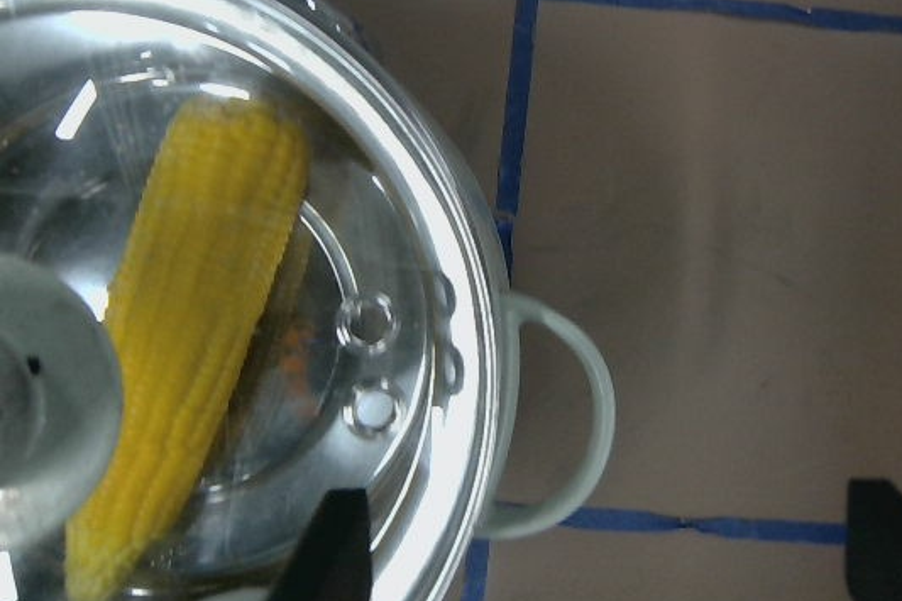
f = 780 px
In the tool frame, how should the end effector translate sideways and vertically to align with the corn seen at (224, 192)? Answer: Left by 116mm, then up by 58mm.
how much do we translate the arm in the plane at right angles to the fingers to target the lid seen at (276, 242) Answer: Left by 105mm, then up by 39mm.
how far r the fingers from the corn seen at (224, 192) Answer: 162mm.
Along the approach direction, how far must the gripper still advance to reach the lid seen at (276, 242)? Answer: 114mm.
